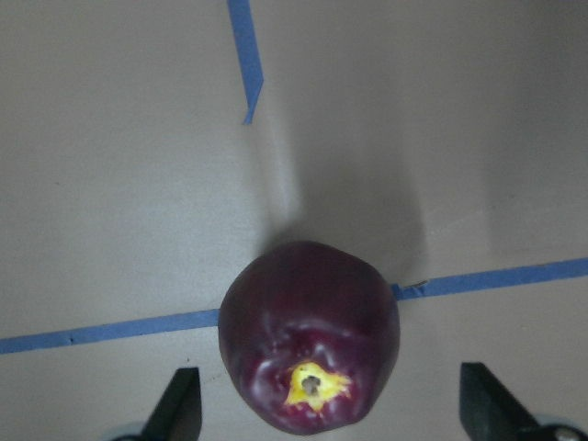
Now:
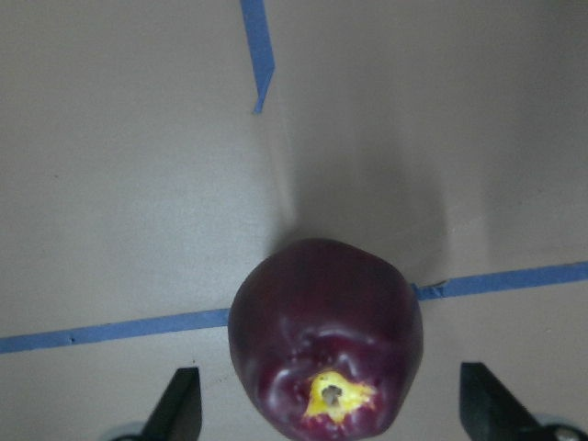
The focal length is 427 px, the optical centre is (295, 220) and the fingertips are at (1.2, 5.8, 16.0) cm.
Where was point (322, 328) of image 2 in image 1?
[301, 322]
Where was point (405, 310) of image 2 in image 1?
[382, 306]
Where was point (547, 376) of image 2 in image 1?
[523, 371]
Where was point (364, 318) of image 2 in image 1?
[341, 313]
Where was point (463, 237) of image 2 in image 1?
[442, 239]
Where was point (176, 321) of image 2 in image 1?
[171, 321]
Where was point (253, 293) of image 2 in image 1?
[239, 292]
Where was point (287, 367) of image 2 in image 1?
[269, 359]
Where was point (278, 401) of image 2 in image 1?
[261, 390]
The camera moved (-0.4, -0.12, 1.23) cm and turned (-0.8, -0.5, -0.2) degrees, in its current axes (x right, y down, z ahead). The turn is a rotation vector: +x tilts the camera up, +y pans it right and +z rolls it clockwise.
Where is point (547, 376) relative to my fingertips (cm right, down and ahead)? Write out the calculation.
Same point in image 1: (523, 371)
Lens distortion: small
Without the rotation = (523, 371) rotated by (0.8, 0.5, 0.2) degrees = (526, 366)
Parallax in x = 526 - 547 = -21 px
Pixels from centre = 526 - 295 = 231 px
Depth = (focal length · move right - pixels from centre · move ahead) / parallax = (427 · (-0.4) - 231 · 1.23) / (-21) = (-170.8 - 284.13) / (-21) = -454.93 / (-21) = 21.7 cm
Right of the camera = (x - centre x) · depth / focal length = (547 - 295) · 21.7 / 427 = 12.8 cm
Down from the camera = (y - centre y) · depth / focal length = (376 - 220) · 21.7 / 427 = 7.9 cm
From the fingertips = (right, down, depth) - fingertips = (12.8, 7.9, 21.7) - (1.2, 5.8, 16.0) = (11.6, 2.1, 5.7) cm
Would closing now pinch that exact spot? no
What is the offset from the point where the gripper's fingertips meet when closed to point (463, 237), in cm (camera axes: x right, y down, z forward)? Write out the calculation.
Same point in image 1: (442, 239)
Lens distortion: small
Without the rotation = (442, 239) rotated by (0.8, 0.5, 0.2) degrees = (446, 234)
Parallax in x = 446 - 463 = -17 px
Pixels from centre = 446 - 295 = 151 px
Depth = (focal length · move right - pixels from centre · move ahead) / parallax = (427 · (-0.4) - 151 · 1.23) / (-17) = (-170.8 - 185.73) / (-17) = -356.53 / (-17) = 21.0 cm
Right of the camera = (x - centre x) · depth / focal length = (463 - 295) · 21.0 / 427 = 8.3 cm
Down from the camera = (y - centre y) · depth / focal length = (237 - 220) · 21.0 / 427 = 0.8 cm
From the fingertips = (right, down, depth) - fingertips = (8.3, 0.8, 21.0) - (1.2, 5.8, 16.0) = (7.1, -5.0, 5.0) cm
Would closing now pinch that exact spot? no
